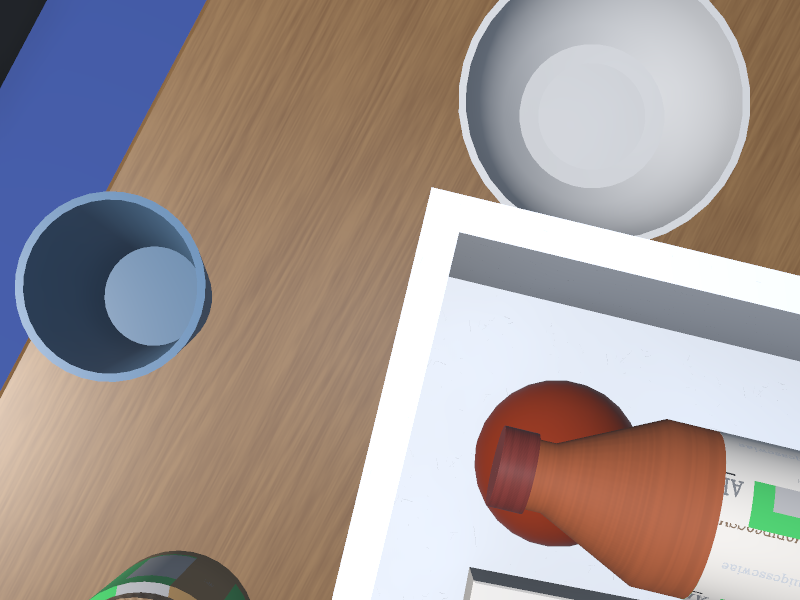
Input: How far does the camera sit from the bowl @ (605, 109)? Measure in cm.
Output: 60.9 cm
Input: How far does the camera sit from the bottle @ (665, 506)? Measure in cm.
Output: 48.7 cm
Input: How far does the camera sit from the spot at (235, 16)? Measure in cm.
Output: 61.5 cm
